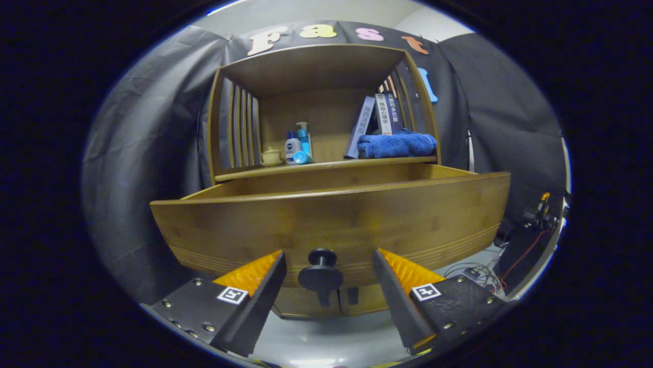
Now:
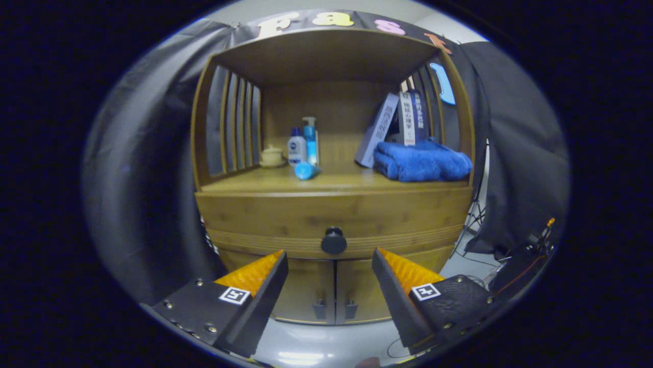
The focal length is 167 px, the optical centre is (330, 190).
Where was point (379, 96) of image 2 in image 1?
[360, 99]
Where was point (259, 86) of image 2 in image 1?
[257, 97]
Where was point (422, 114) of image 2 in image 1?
[395, 110]
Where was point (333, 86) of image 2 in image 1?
[320, 94]
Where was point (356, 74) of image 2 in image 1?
[339, 83]
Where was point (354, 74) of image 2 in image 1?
[337, 82]
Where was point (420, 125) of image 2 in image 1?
[395, 120]
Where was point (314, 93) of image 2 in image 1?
[304, 101]
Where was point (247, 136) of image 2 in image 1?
[249, 140]
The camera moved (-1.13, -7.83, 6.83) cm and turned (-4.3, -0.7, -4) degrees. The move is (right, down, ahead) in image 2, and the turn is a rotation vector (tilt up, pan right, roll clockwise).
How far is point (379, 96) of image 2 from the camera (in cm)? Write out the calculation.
Same point in image 1: (360, 99)
Lens distortion: too large to triangulate
Estimated depth ≈ 51.1 cm
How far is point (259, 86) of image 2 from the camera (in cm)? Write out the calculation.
Same point in image 1: (257, 97)
Lens distortion: too large to triangulate
Estimated depth ≈ 47.0 cm
